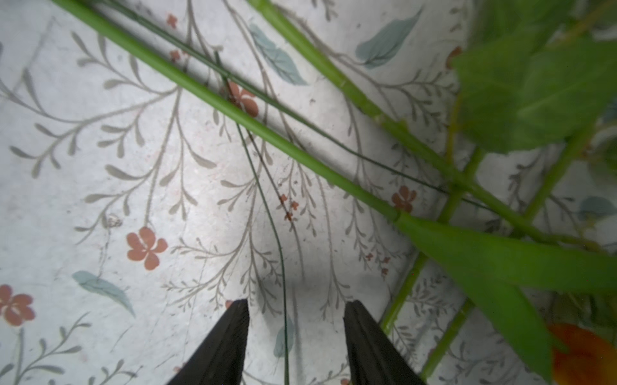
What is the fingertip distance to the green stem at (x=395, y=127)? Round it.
3 in
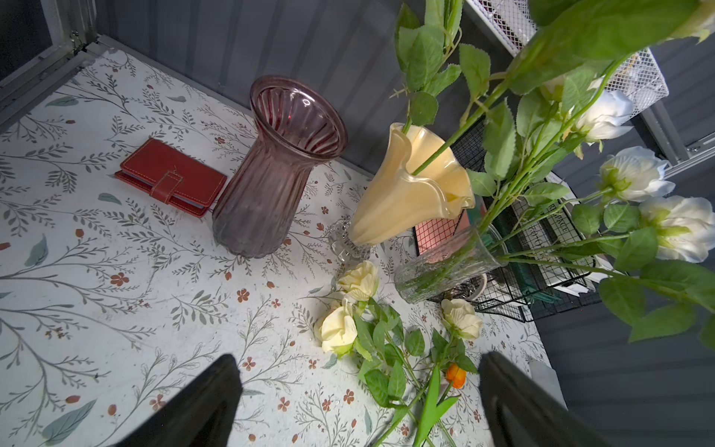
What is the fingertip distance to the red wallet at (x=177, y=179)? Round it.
14 in
